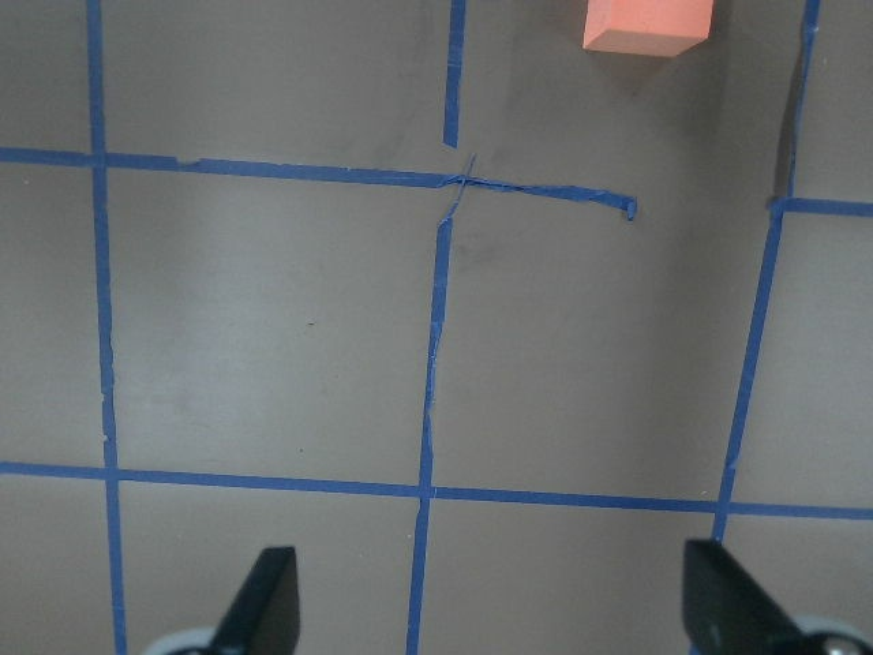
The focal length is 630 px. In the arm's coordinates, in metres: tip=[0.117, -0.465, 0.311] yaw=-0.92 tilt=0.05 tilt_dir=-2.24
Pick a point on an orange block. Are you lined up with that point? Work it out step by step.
Orange block: pixel (659, 27)
Going straight down, the gripper lands at: (452, 340)
Offset right in the picture ~ 0.124 m
Offset up in the picture ~ 0.196 m
Picture right, in the arm's axes = (cos(yaw), sin(yaw)) = (cos(-0.92), sin(-0.92)) = (0.606, -0.796)
Picture up, in the arm's axes = (-sin(yaw), cos(yaw)) = (0.796, 0.606)
Move = offset right * picture right + offset up * picture up = 0.124 * (0.606, -0.796) + 0.196 * (0.796, 0.606) = (0.231, 0.020) m
Goal = tip + move = (0.117, -0.465) + (0.231, 0.020) = (0.348, -0.445) m
Length of the move = sqrt(0.231**2 + 0.020**2) = 0.232 m
Lined up (within 0.02 m)? 0.232 >= 0.02, so no
